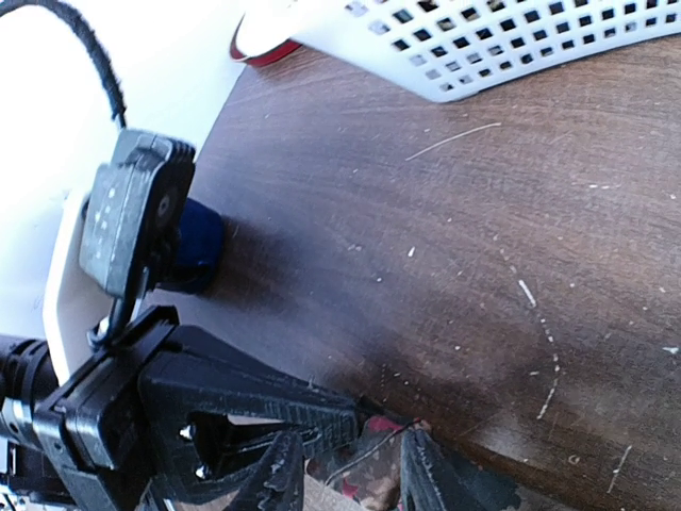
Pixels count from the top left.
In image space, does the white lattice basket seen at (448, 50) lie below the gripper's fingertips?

no

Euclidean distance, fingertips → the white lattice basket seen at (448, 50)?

approx. 14.9 cm

